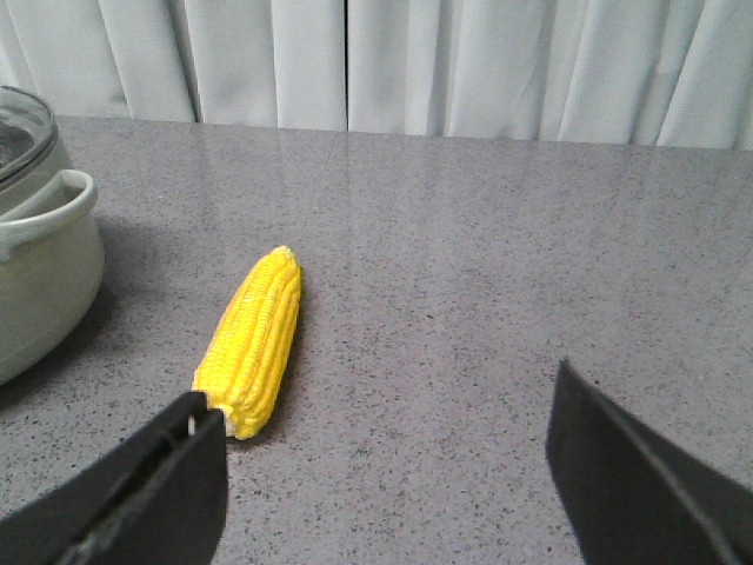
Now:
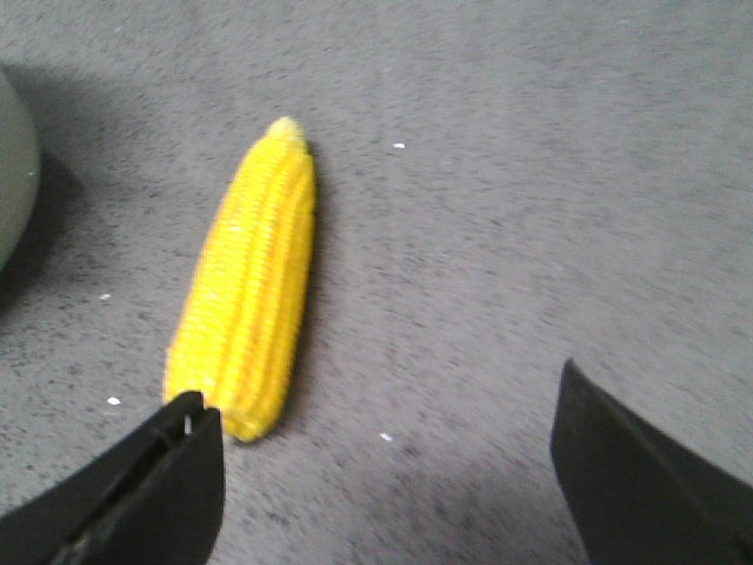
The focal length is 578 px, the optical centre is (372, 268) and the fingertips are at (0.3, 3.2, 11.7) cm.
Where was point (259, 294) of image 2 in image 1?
[262, 336]
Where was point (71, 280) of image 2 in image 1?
[114, 349]
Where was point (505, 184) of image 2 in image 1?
[437, 294]
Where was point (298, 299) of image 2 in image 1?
[287, 346]
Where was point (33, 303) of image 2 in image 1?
[84, 363]
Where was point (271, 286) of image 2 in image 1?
[270, 333]
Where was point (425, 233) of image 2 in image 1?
[379, 322]
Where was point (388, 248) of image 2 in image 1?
[352, 331]
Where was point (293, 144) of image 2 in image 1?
[289, 259]
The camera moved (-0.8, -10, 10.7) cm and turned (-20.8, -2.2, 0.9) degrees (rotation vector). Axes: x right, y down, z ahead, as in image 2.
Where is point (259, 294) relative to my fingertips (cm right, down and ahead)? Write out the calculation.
Match in image 1: (262, 336)
Lens distortion: small
Corrected for the turn = (262, 336) rotated by (20.8, 2.2, -0.9) degrees = (282, 125)
Shift in y = 125 - 294 = -169 px
Pixels from centre = 125 - 268 = -143 px
Depth = (focal length * move down - pixels from centre * move ahead) / shift = (578 * (-10) - (-143) * 10.7) / (-169) = (-5780 - (-1530.1)) / (-169) = -4249.9 / (-169) = 25.1 cm
Right of the camera = (x - centre x) * depth / focal length = (259 - 372) * 25.1 / 578 = -4.9 cm
Down from the camera = (y - centre y) * depth / focal length = (294 - 268) * 25.1 / 578 = 1.1 cm
From the fingertips = (right, down, depth) - fingertips = (-4.9, 1.1, 25.1) - (0.3, 3.2, 11.7) = (-5.2, -2.1, 13.4) cm
If I closed now, would that point be between the fingertips? no
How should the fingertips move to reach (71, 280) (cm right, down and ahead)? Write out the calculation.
Match in image 1: (114, 349)
Lens distortion: small
Corrected for the turn = (114, 349) rotated by (20.8, 2.2, -0.9) degrees = (137, 141)
Shift in y = 141 - 280 = -139 px
Pixels from centre = 141 - 268 = -127 px
Depth = (focal length * move down - pixels from centre * move ahead) / shift = (578 * (-10) - (-127) * 10.7) / (-139) = (-5780 - (-1358.9)) / (-139) = -4421.1 / (-139) = 31.8 cm
Right of the camera ~ -16.4 cm
Down from the camera ~ 0.6 cm
From the fingertips = (right, down, depth) - fingertips = (-16.4, 0.6, 31.8) - (0.3, 3.2, 11.7) = (-16.7, -2.6, 20.1) cm
If I closed now, would that point be between the fingertips? no
